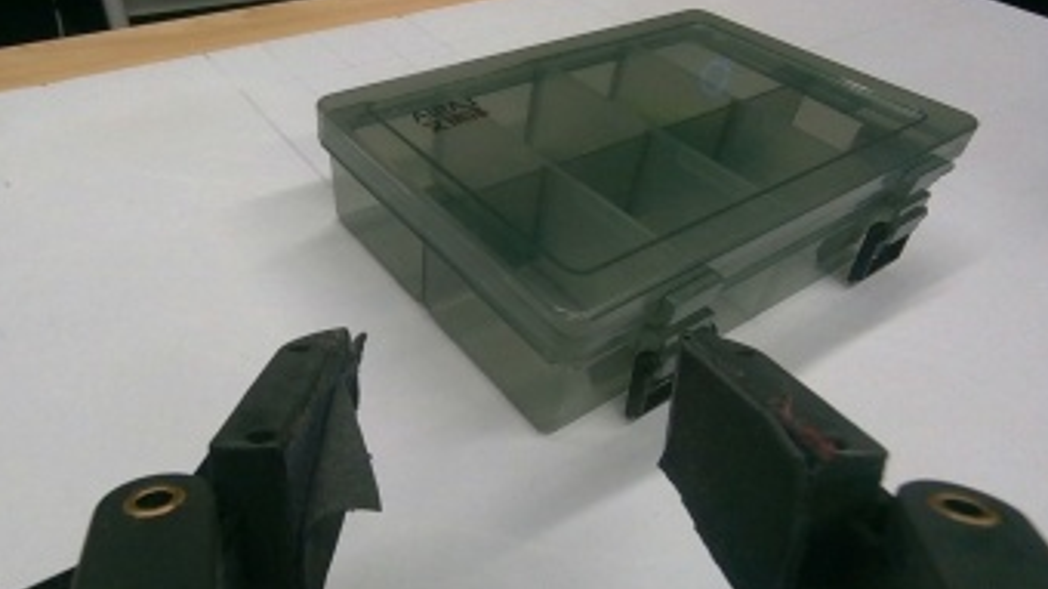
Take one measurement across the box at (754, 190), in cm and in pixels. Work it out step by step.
Physical span ≈ 21.0 cm
Endpoints: (392, 276), (968, 141)
Span in the image = √((968 - 392)² + (276 - 141)²) = 592 px
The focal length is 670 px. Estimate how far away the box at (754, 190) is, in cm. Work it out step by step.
Depth = focal length × physical span / span in the image = 670 × 21.0 / 592 = 23.8 cm
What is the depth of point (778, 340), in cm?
22.9
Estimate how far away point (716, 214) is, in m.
0.191
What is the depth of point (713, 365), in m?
0.088
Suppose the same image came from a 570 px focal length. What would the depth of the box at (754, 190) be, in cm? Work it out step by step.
Depth = focal length × physical span / span in the image = 570 × 21.0 / 592 = 20.2 cm
